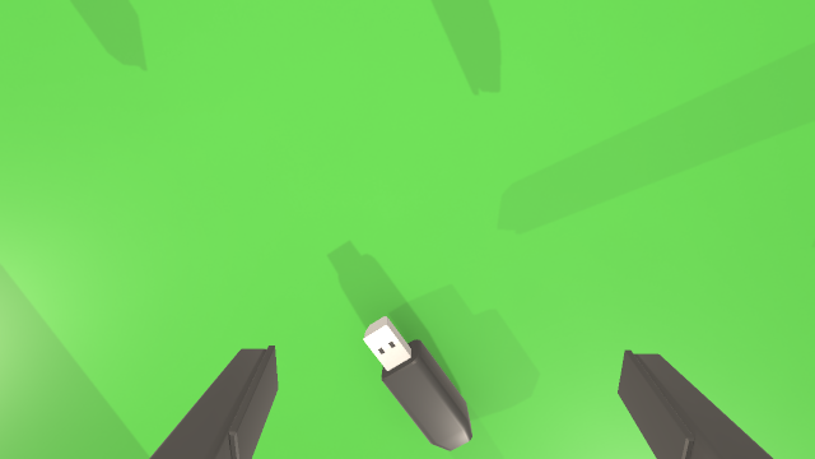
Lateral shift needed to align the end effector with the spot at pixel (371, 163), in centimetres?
Left: 1.9 centimetres

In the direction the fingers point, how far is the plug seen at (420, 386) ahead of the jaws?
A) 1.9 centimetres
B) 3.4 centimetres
A

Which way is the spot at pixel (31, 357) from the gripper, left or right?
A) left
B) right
A

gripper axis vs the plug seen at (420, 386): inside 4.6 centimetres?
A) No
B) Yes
B

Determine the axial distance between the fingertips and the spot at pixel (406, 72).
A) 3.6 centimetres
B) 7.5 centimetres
A

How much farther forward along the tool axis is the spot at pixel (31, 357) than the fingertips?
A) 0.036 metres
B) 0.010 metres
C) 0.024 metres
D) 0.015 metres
A

